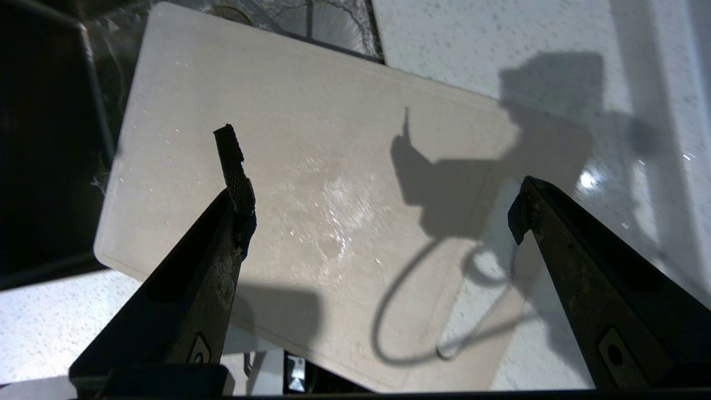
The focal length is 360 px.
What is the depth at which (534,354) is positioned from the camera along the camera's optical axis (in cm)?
25.5

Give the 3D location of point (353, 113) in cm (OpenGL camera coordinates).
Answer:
(-0.3, 6.8, -27.6)

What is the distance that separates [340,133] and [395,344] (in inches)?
6.68

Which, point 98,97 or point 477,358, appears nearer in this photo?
point 477,358

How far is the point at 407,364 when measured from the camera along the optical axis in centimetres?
27.8

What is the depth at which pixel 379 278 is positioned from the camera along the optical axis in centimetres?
27.9

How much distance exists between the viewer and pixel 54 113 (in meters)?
0.551

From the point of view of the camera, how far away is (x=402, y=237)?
0.272 metres

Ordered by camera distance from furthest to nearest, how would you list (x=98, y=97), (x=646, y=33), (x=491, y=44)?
(x=98, y=97)
(x=491, y=44)
(x=646, y=33)

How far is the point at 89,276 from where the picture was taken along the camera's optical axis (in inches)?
13.68

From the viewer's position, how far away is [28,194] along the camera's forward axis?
501mm

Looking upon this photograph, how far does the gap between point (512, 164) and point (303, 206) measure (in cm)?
16.0

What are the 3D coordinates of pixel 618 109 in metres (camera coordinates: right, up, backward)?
(0.172, 0.061, -0.234)

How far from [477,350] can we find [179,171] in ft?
0.938

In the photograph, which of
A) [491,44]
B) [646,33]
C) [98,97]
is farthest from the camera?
[98,97]

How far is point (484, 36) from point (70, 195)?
62.5cm

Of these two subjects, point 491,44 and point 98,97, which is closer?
point 491,44

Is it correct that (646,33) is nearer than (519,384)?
Yes

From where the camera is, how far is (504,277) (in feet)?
0.842

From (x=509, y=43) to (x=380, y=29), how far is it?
0.304ft

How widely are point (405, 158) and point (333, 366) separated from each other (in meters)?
0.178

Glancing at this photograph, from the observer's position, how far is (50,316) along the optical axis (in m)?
0.362

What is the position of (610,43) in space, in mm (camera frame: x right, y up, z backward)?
(165, 104, -233)
